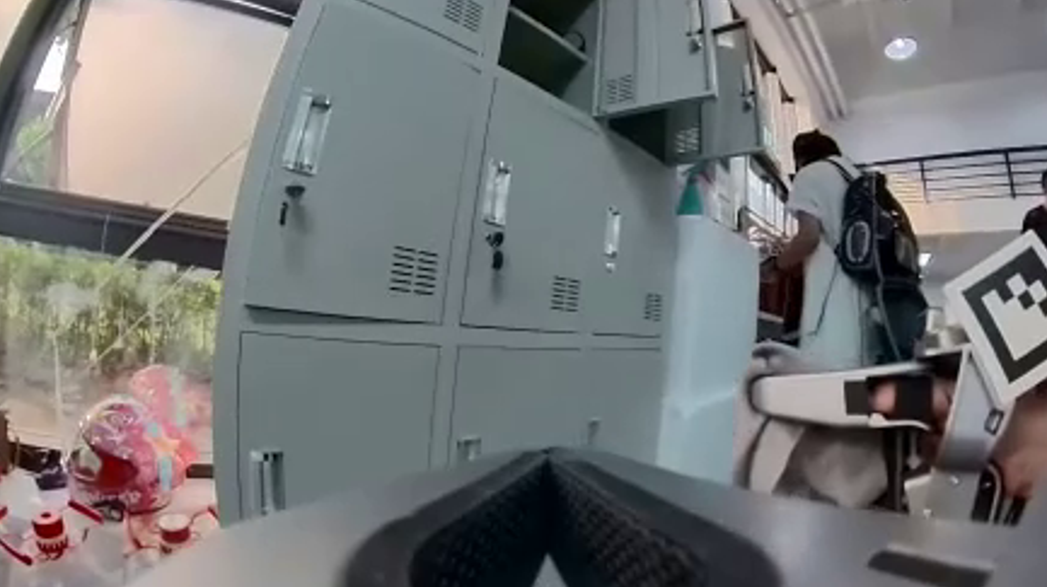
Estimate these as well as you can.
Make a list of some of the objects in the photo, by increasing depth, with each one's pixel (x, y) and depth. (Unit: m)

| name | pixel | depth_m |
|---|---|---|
| gray metal locker | [317, 416] | 0.400 |
| gray metal locker | [359, 213] | 0.437 |
| gray metal locker | [506, 397] | 0.584 |
| gray metal locker | [535, 242] | 0.631 |
| gray metal locker | [622, 409] | 0.776 |
| gray metal locker | [629, 286] | 0.798 |
| gray metal locker | [731, 124] | 0.824 |

